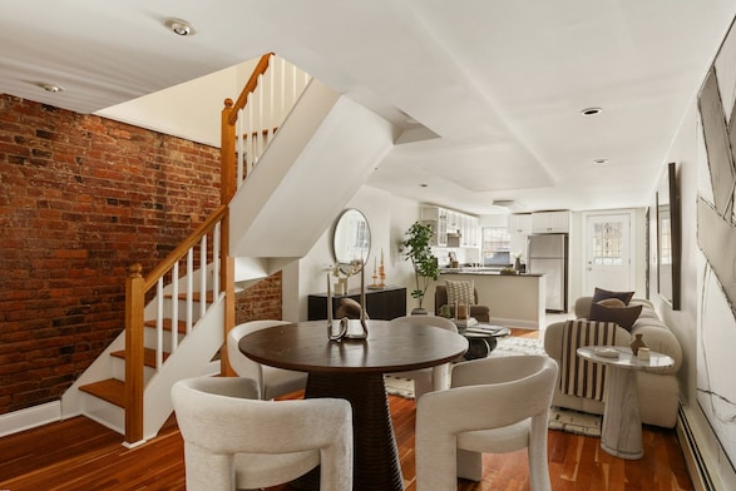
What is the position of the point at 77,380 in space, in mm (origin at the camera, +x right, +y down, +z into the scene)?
(-2315, 1076, 3403)

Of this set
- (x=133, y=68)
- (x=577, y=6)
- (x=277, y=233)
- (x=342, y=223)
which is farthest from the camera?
(x=342, y=223)

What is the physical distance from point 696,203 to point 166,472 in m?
3.51

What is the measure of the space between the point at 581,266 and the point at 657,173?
4.89 meters

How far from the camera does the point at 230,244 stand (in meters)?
3.56

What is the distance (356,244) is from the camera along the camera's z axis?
20.7ft

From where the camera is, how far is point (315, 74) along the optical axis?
2593 millimetres

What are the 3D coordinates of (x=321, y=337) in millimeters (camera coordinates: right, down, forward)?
(-249, 499, 2269)

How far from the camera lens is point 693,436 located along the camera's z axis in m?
2.42

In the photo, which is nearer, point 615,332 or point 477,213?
point 615,332

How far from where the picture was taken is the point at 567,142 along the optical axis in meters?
3.74

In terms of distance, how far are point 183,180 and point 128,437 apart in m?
2.37

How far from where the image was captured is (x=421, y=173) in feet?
17.1

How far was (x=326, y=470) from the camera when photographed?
4.93ft

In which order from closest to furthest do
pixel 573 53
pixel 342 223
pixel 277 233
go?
pixel 573 53, pixel 277 233, pixel 342 223

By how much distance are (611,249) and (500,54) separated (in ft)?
27.8

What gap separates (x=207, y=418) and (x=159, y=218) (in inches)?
122

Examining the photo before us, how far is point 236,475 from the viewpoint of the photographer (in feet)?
4.94

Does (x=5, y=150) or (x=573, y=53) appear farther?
(x=5, y=150)

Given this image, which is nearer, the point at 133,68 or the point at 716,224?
the point at 716,224

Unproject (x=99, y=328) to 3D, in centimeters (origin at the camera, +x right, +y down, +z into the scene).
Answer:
(-223, 70, 355)

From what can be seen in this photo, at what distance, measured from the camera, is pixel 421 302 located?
811 centimetres

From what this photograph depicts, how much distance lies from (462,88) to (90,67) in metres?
2.23
